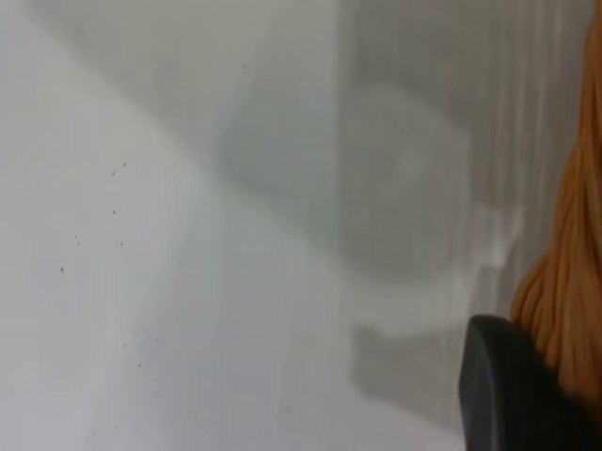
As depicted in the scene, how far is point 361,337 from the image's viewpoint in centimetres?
18.6

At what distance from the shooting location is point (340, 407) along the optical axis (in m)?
0.192

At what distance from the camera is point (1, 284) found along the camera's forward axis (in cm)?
25.0

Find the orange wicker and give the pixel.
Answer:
(572, 282)

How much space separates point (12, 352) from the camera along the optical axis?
0.252 metres

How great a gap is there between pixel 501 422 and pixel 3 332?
230 millimetres

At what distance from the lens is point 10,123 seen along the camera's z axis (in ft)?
0.771

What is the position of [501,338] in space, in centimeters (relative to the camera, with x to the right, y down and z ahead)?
(4.0, 2.2, 11.9)

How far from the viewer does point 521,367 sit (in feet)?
0.348

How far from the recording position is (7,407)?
26.1 centimetres

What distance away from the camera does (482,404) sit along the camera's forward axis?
0.111 metres

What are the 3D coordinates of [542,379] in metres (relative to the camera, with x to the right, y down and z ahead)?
(0.042, 0.026, 0.103)
